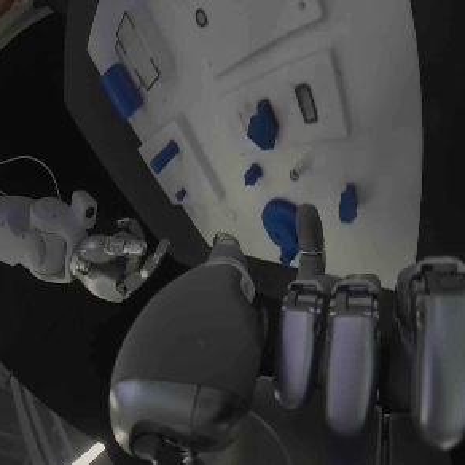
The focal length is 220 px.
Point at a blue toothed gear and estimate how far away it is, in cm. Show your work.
Pixel: (279, 218)
Edges: (277, 199), (282, 263)
Apparent size = sqrt((282 - 277)^2 + (263 - 199)^2) = 64 px
Real size: about 7.2 cm
Depth = focal length * real size / apparent size = 220 * 7.2 / 64 = 24.8 cm
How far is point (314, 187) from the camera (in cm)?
20.1
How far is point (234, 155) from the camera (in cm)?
22.9
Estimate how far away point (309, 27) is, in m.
0.107
